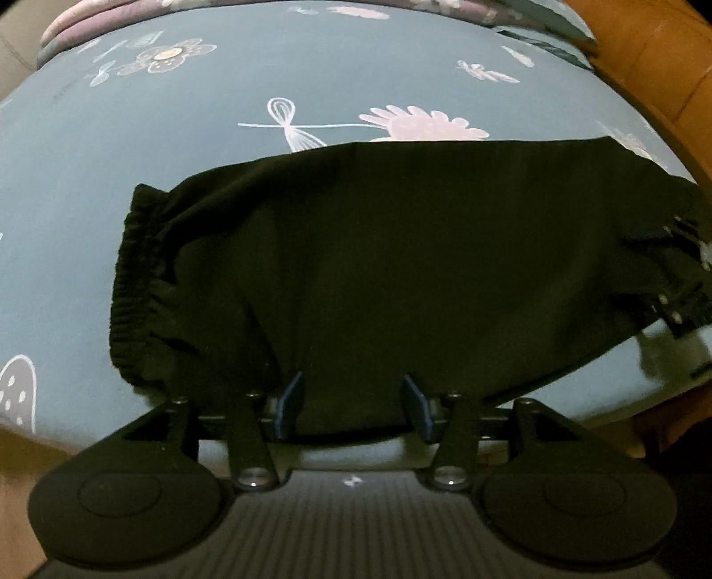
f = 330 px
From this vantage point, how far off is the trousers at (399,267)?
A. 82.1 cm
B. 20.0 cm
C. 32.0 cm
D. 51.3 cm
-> B. 20.0 cm
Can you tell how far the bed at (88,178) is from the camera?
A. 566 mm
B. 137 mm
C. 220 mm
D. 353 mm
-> C. 220 mm
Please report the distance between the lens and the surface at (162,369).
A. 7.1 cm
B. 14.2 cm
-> B. 14.2 cm
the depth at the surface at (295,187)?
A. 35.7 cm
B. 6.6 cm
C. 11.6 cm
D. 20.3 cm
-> D. 20.3 cm
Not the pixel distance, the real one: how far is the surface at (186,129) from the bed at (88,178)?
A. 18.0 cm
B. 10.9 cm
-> B. 10.9 cm
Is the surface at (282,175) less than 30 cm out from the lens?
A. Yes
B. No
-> A. Yes
